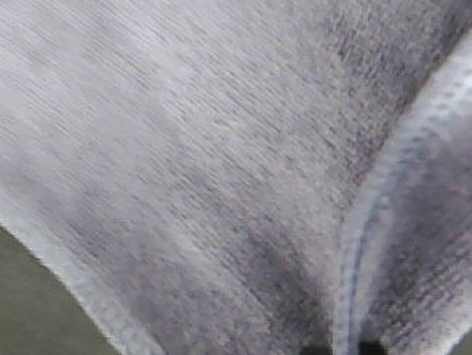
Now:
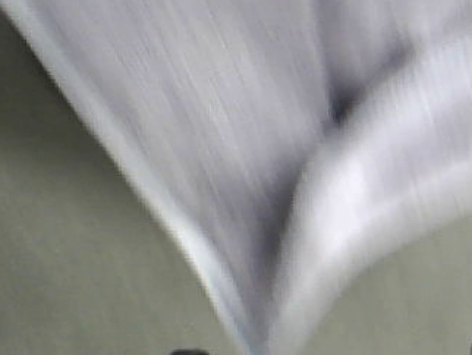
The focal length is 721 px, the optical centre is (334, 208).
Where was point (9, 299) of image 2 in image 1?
out of view
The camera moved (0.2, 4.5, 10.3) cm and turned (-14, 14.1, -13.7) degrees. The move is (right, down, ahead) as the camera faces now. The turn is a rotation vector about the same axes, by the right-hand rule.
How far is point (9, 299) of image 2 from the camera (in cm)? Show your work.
In image 1: out of view, so can't triangulate
Depth ≈ 17.3 cm
